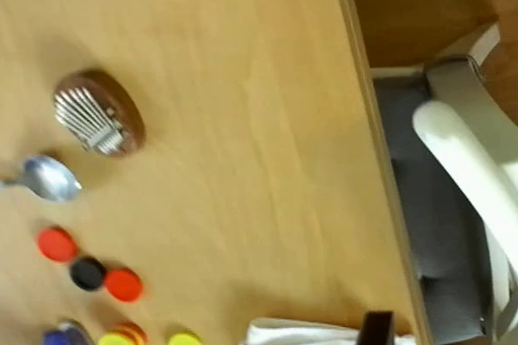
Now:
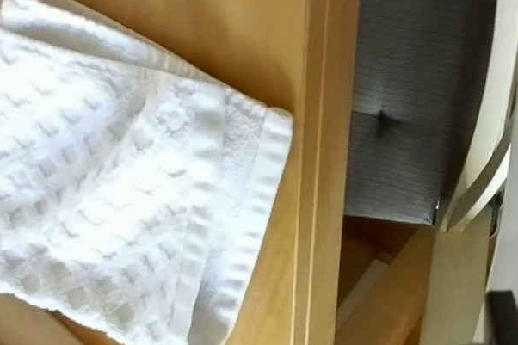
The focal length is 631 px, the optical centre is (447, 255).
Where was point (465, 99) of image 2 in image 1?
[478, 248]
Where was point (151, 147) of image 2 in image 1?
out of view
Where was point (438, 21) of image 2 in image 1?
[443, 209]
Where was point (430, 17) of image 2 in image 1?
[437, 209]
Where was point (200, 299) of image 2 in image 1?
out of view
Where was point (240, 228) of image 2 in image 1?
out of view
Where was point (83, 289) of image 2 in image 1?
out of view
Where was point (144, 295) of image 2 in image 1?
out of view
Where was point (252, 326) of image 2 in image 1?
out of view
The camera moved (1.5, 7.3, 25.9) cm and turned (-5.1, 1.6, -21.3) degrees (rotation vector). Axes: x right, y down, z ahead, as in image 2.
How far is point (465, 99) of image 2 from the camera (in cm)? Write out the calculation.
Match in image 1: (478, 248)
Lens distortion: small
With the camera's turn undone = (478, 248) rotated by (5.1, -1.6, 21.3) degrees = (472, 202)
Parallax in y = 202 - 99 = 103 px
Pixels from centre = 202 - 255 = -53 px
Depth = (focal length * move down - pixels from centre * move ahead) / parallax = (631 * 7.3 - (-53) * 25.9) / 103 = (4606.3 - (-1372.7)) / 103 = 5979 / 103 = 58.0 cm
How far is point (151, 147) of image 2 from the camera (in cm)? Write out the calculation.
Match in image 1: out of view, so can't triangulate
Estimated depth ≈ 30.4 cm
